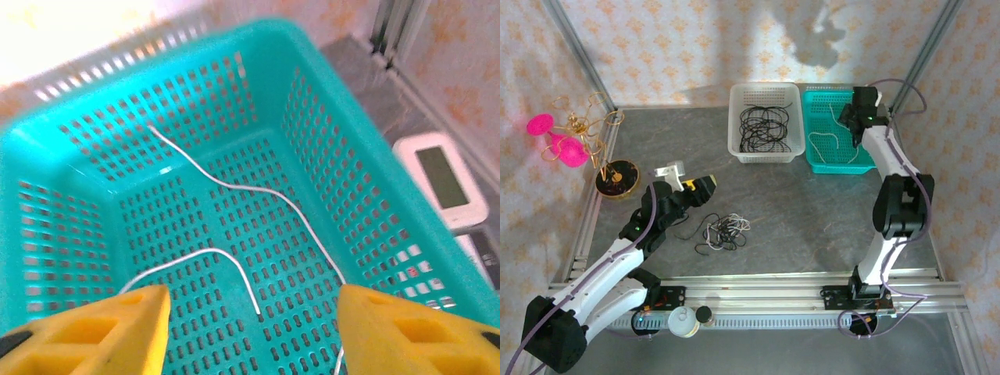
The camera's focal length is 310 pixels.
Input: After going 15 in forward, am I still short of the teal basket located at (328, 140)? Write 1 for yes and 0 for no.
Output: 0
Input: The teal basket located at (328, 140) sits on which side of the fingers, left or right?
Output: right
